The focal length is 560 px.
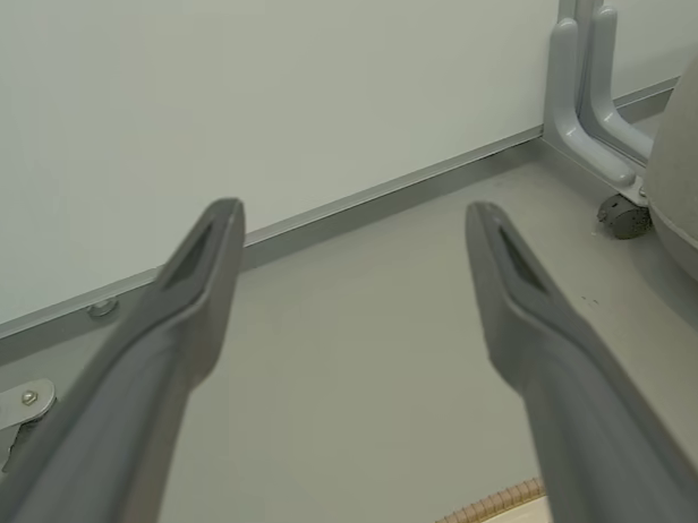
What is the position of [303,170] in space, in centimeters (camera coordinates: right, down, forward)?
(-5.4, -10.8, 65.4)

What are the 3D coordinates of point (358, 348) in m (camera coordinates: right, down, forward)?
(0.011, 0.094, 0.632)

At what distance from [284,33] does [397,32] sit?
130 millimetres

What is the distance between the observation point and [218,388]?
2.006ft

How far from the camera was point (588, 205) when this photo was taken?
2.450 feet

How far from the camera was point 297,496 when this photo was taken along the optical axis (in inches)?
20.84

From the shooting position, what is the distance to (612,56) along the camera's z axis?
0.719m

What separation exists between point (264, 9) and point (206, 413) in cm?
41.3

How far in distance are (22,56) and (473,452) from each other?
1.754 feet

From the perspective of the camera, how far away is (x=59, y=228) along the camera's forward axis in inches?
22.43

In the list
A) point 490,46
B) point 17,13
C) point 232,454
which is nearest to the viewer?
point 17,13

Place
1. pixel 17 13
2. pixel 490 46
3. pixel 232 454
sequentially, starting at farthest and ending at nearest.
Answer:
pixel 490 46 → pixel 232 454 → pixel 17 13

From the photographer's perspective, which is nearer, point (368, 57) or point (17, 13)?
point (17, 13)

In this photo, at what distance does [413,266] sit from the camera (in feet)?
2.317

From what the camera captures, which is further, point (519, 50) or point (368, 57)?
point (519, 50)

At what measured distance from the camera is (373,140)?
0.670m

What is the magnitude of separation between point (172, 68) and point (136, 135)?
3.08 inches

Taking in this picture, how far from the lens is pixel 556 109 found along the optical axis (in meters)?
0.738

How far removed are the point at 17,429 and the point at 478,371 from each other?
0.458 meters

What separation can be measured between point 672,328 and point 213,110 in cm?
53.4

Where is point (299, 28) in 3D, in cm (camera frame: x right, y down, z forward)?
(-4.9, -23.6, 54.0)

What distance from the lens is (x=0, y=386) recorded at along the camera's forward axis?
63.8 centimetres
